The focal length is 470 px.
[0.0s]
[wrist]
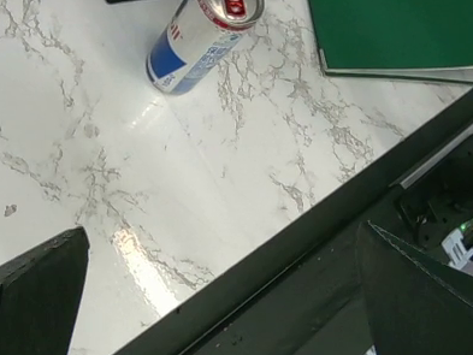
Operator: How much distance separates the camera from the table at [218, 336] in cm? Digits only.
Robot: 41.3
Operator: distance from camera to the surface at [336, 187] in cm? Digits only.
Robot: 51.4
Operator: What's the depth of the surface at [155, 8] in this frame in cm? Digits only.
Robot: 45.9
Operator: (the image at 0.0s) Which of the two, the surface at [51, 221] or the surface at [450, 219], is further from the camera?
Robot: surface at [450, 219]
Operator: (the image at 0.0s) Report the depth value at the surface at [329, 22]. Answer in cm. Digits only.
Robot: 54.7
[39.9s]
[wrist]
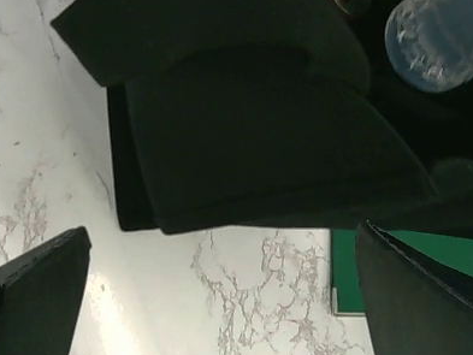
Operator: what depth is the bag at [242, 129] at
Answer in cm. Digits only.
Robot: 25.2
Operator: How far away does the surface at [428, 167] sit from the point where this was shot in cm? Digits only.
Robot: 19.0
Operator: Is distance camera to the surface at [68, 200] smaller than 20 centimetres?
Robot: no
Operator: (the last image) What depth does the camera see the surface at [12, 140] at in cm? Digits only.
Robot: 36.9
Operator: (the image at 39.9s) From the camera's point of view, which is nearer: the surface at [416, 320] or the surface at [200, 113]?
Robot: surface at [416, 320]
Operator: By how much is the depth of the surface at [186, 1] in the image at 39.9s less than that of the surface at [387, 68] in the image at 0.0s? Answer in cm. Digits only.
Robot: 38.1
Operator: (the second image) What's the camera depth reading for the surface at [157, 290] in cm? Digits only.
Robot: 41.0
